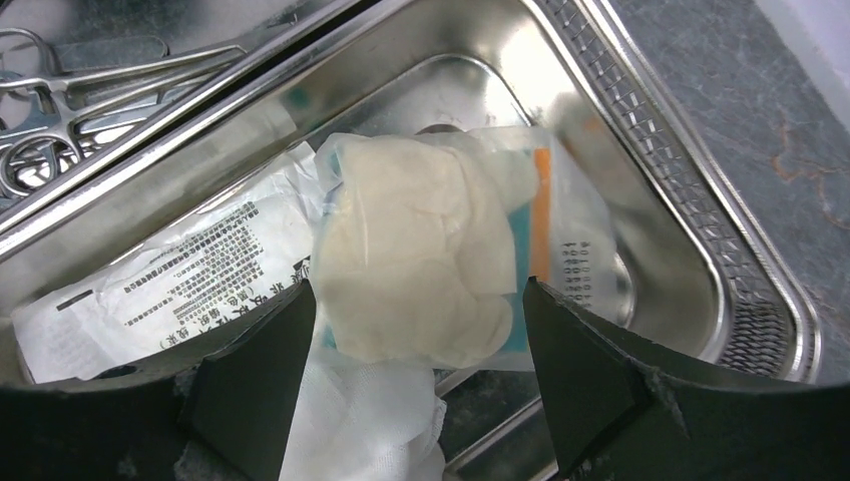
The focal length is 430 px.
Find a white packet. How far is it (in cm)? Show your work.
Location: (220, 261)
Edge pixels: (30, 370), (303, 210)
Apparent span = √((303 − 30)² + (370 − 210)²) = 316 px
True span ≈ 11.5 cm
Depth = focal length × true span ÷ apparent span = 430 × 11.5 ÷ 316 = 15.6 cm
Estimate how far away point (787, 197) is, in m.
0.201
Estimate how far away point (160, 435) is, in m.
0.062
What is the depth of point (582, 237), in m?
0.171
